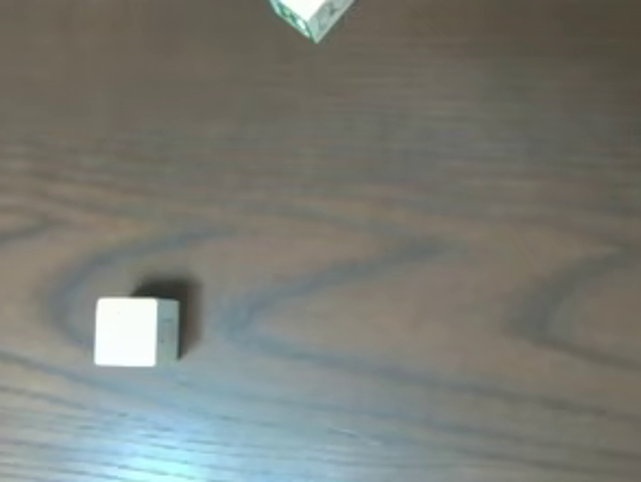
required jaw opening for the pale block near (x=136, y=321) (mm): 38
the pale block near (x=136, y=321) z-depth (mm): 319
